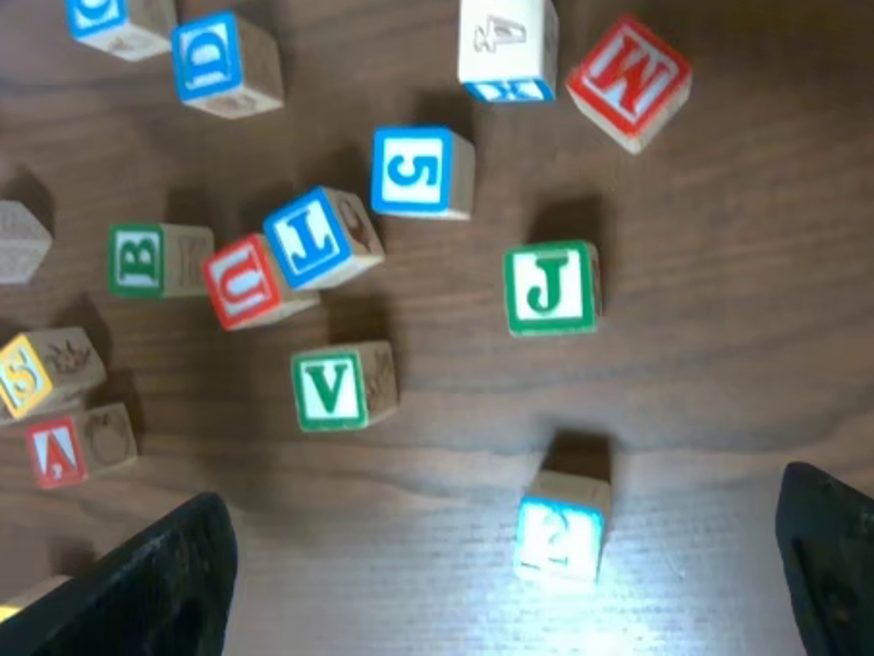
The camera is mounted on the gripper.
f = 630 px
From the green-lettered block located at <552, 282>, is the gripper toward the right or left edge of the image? Left
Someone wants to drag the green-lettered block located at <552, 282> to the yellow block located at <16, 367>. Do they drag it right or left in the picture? Left
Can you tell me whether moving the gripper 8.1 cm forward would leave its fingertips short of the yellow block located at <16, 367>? Yes
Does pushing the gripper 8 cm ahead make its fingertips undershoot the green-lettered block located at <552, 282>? Yes
